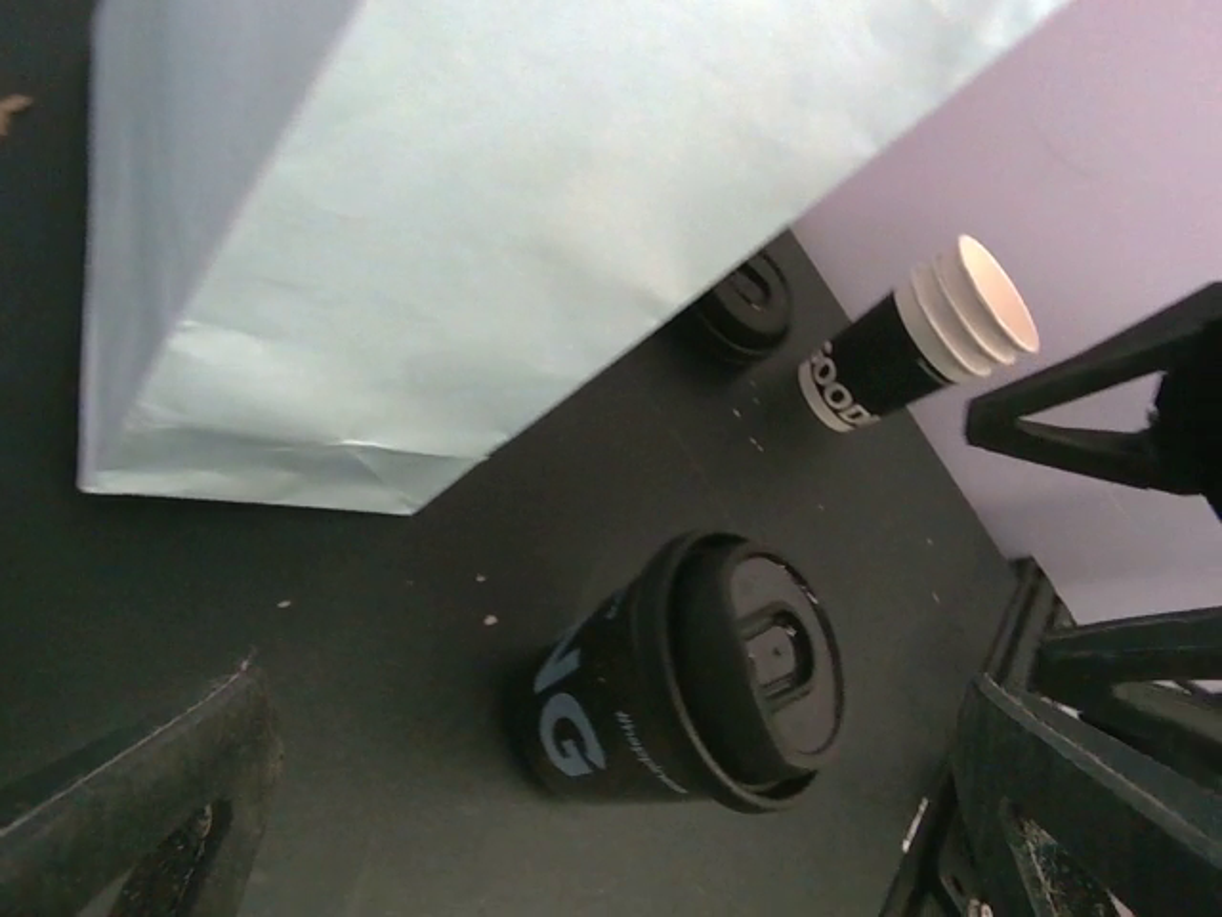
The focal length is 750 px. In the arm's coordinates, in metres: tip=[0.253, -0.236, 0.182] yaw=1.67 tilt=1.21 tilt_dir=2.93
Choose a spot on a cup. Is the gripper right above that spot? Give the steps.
Cup: at (697, 688)
Where the gripper would land: (228, 883)
Offset right in the image ≈ 0.085 m
Offset up in the image ≈ 0.046 m
Image right, in the arm's axes = (cos(yaw), sin(yaw)) = (cos(1.67), sin(1.67)) = (-0.099, 0.995)
Image up, in the arm's axes = (-sin(yaw), cos(yaw)) = (-0.995, -0.099)
Move = offset right * image right + offset up * image up = 0.085 * (-0.099, 0.995) + 0.046 * (-0.995, -0.099) = (-0.054, 0.080) m
Goal = tip + move = (0.253, -0.236) + (-0.054, 0.080) = (0.199, -0.156) m
Length of the move = sqrt((-0.054)^2 + 0.080^2) = 0.097 m
Lined up (within 0.02 m)? 0.097 >= 0.02, so no
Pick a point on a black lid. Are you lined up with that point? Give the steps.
Black lid: at (753, 644)
Where the gripper would land: (228, 883)
Offset right in the image ≈ 0.101 m
Offset up in the image ≈ 0.061 m
Image right, in the arm's axes = (cos(yaw), sin(yaw)) = (cos(1.67), sin(1.67)) = (-0.099, 0.995)
Image up, in the arm's axes = (-sin(yaw), cos(yaw)) = (-0.995, -0.099)
Move = offset right * image right + offset up * image up = 0.101 * (-0.099, 0.995) + 0.061 * (-0.995, -0.099) = (-0.071, 0.094) m
Goal = tip + move = (0.253, -0.236) + (-0.071, 0.094) = (0.182, -0.142) m
Length of the move = sqrt((-0.071)^2 + 0.094^2) = 0.118 m
Lined up (within 0.02 m)? 0.118 >= 0.02, so no
